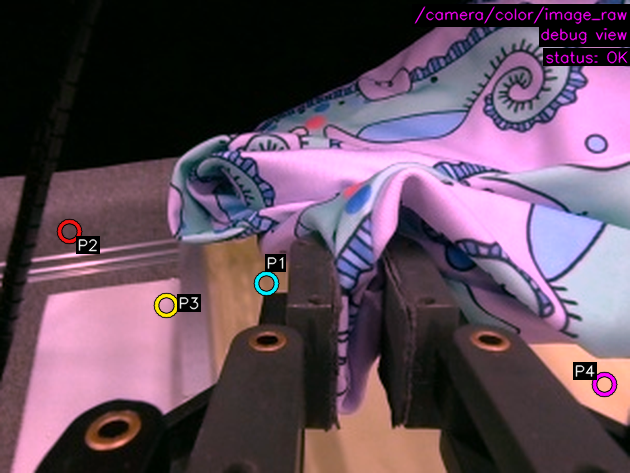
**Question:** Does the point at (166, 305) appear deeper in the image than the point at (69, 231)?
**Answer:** No

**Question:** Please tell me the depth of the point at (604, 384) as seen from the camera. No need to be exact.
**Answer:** Looks like 25 centimetres.

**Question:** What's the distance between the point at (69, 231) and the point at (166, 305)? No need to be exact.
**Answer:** 113 centimetres or so.

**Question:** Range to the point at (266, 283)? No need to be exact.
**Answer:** Looks like 29 centimetres.

